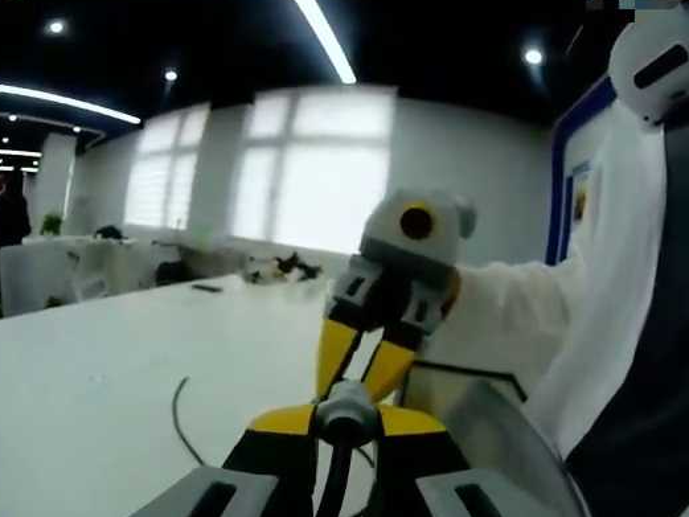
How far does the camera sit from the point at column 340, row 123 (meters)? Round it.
About 2.48 m.
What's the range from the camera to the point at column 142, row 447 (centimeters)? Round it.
About 28 cm.
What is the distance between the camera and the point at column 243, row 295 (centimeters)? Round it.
About 135 cm.
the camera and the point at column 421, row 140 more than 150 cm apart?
Yes.
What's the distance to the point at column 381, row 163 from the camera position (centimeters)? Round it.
About 242 cm.
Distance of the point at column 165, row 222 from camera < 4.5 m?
Yes.
